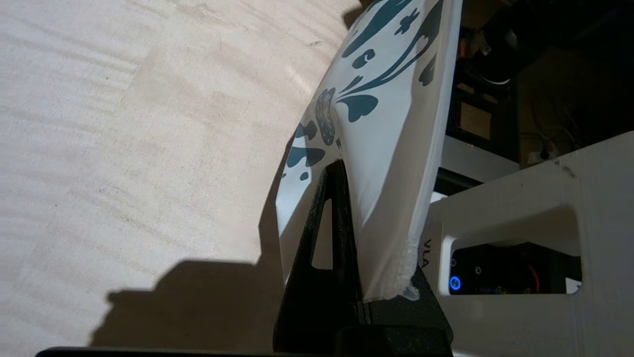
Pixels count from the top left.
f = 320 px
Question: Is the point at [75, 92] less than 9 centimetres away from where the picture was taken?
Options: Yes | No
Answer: No

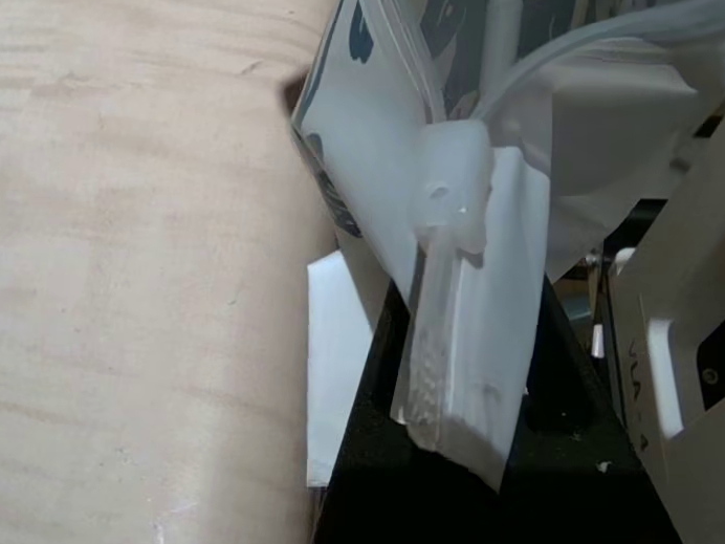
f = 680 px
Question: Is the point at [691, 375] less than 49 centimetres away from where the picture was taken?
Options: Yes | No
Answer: Yes

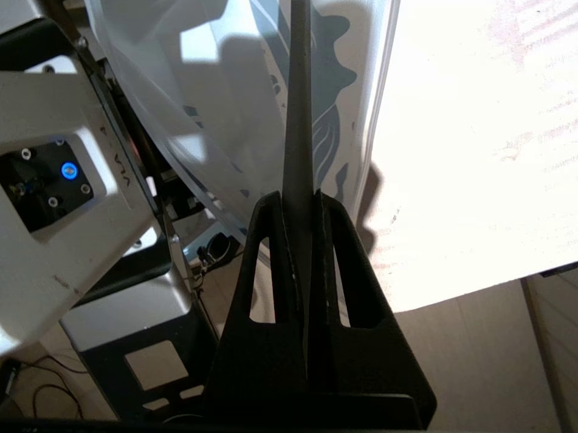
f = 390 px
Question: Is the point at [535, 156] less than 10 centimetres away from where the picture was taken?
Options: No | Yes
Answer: No

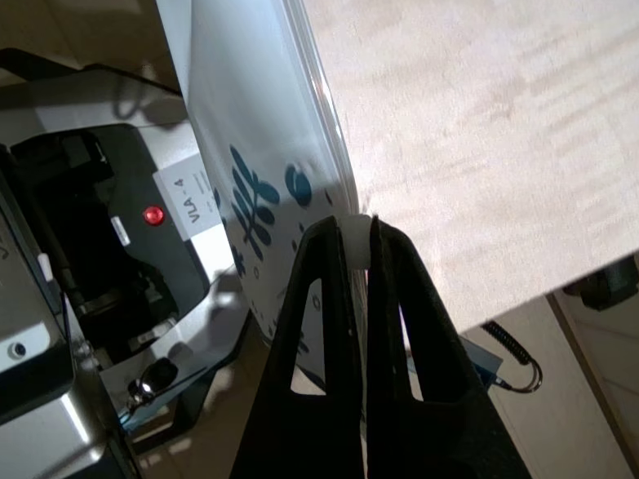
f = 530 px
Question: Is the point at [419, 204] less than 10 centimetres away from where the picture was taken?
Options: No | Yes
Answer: No

